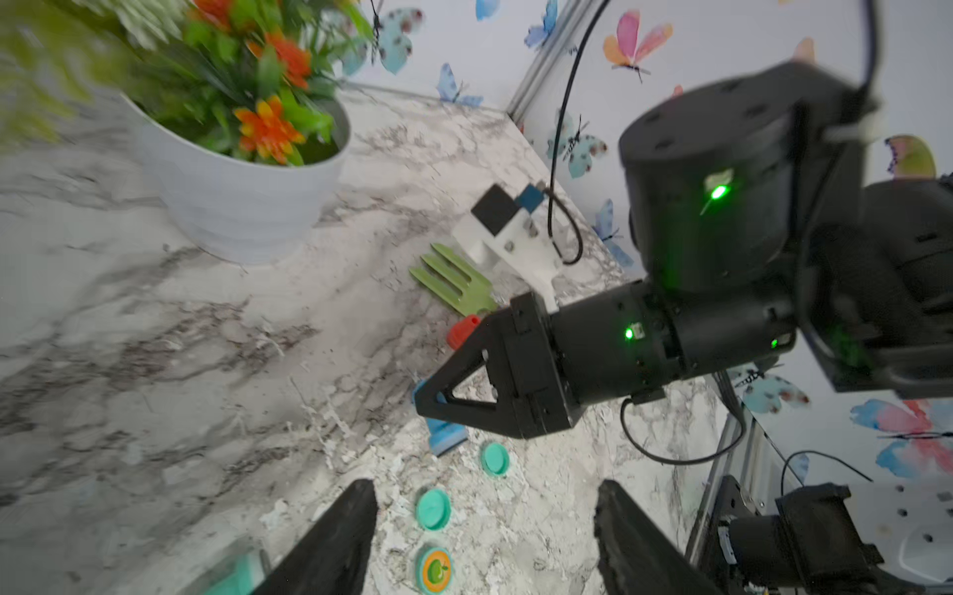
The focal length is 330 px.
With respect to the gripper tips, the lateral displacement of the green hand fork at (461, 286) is 22 mm to the left.
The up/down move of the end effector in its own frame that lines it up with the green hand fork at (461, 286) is 70 mm down.
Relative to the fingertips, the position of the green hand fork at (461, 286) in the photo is higher.
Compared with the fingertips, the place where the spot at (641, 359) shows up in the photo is higher.
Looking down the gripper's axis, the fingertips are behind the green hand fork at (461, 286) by 291 mm.
